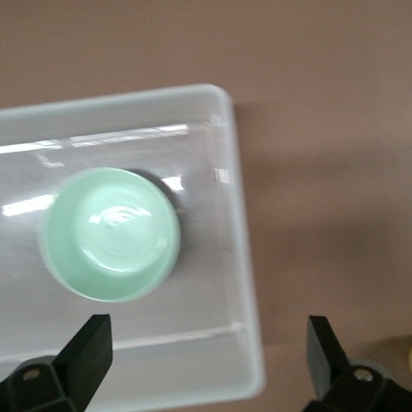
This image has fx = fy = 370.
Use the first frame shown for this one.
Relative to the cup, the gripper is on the right.
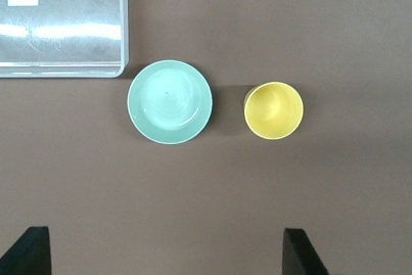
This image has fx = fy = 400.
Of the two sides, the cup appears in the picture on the right.
